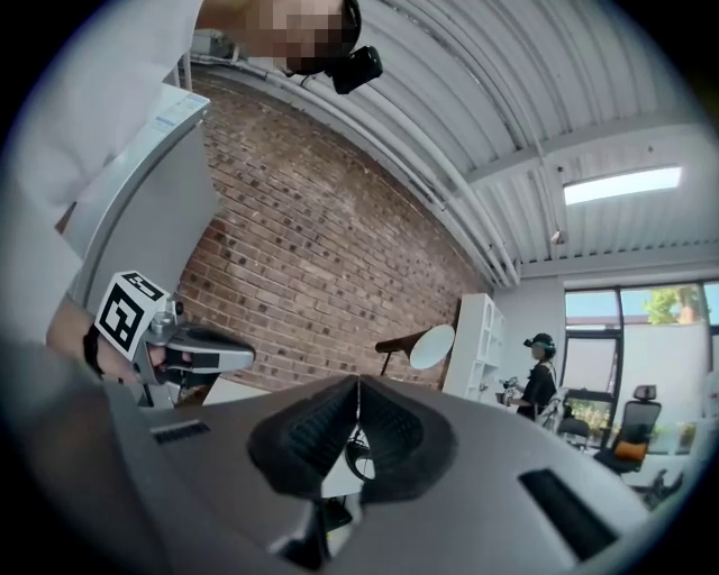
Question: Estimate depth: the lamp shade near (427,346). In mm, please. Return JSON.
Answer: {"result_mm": 430}

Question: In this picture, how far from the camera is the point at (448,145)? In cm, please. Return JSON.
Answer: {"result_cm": 117.2}

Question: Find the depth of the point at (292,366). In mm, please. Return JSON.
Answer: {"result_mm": 826}

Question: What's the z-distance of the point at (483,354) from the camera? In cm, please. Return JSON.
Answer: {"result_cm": 141.8}

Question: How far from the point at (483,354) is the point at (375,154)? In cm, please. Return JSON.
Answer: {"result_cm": 212.4}

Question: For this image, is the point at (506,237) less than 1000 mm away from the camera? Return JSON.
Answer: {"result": false}

